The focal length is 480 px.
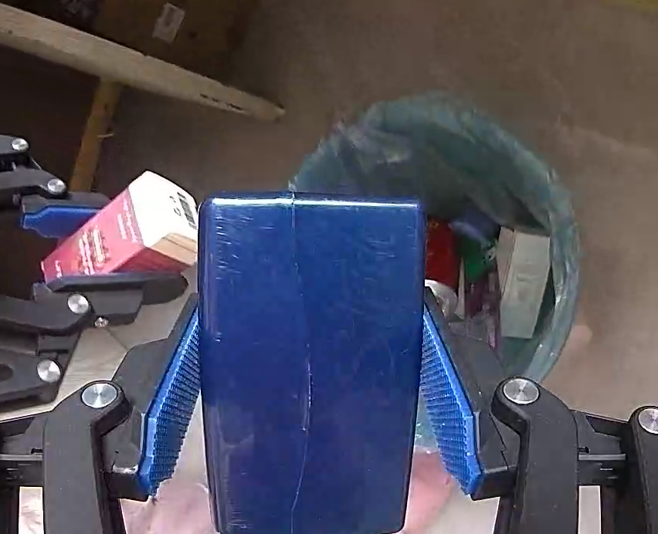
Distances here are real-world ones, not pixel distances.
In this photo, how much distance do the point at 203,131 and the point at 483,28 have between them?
523 mm

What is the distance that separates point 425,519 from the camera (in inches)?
22.13

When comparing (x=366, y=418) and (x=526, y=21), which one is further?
(x=526, y=21)

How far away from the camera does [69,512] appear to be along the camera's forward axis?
5.1 cm

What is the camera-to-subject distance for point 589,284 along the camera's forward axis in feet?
1.59

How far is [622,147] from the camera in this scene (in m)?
0.46

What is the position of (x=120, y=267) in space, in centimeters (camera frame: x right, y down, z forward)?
(-7.4, 0.2, 15.8)

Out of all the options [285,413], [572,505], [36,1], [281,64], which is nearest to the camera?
[572,505]

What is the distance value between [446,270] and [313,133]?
334 mm

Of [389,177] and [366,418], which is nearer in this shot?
[366,418]

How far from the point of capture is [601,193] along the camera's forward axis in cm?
47.4

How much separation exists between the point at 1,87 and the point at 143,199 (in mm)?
842

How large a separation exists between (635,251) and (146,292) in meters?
0.50

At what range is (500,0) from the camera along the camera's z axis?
1.721 feet

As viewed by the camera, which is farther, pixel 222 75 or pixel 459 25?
pixel 222 75

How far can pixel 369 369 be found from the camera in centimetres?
10.5

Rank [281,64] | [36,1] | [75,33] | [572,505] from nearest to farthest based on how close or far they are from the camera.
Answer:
[572,505], [75,33], [36,1], [281,64]

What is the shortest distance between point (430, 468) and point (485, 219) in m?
0.33

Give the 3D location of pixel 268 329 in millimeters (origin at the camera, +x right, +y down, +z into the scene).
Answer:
(-13, 14, 102)

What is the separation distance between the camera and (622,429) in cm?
7.2

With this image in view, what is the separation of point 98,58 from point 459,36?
1.509 feet

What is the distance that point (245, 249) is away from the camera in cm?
10.1

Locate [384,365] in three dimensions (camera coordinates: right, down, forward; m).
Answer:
(0.012, 0.022, 0.105)
